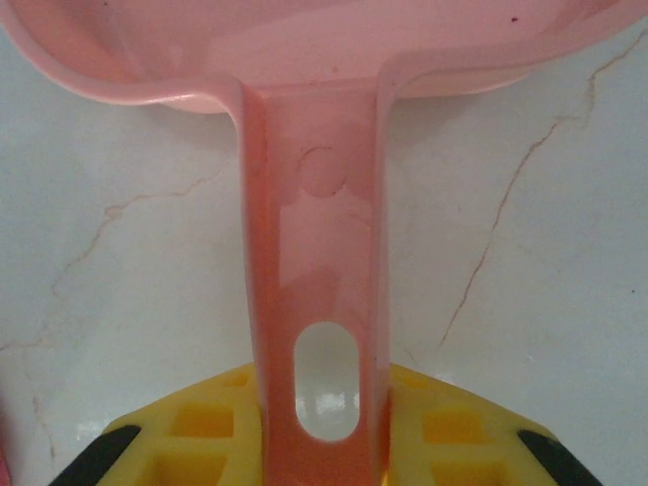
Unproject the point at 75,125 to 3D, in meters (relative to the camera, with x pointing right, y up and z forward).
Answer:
(-0.068, 0.033, 0.109)

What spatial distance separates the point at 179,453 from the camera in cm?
5.9

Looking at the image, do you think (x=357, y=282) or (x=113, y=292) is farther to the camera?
(x=113, y=292)

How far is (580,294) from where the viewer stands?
117mm

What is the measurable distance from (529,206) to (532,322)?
0.035m

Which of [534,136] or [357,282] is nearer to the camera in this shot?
[357,282]

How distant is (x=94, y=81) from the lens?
81 mm

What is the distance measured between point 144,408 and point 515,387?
10.4 cm

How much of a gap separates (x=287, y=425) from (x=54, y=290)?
0.082 m

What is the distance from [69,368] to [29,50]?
86 mm

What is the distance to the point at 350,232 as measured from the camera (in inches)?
2.92

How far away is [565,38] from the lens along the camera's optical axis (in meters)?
0.062

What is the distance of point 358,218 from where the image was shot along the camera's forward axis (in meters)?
0.073

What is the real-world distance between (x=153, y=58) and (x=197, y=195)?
1.54 inches

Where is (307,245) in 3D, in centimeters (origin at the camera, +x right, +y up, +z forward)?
(-0.3, 0.0, 7.6)

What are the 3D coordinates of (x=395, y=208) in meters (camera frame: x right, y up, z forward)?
(0.021, 0.010, 0.113)

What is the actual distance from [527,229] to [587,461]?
0.251 feet

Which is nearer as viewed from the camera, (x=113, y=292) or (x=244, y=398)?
(x=244, y=398)

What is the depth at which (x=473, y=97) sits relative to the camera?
0.110m

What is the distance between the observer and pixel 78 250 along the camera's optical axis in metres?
0.113

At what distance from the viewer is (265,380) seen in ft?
0.242
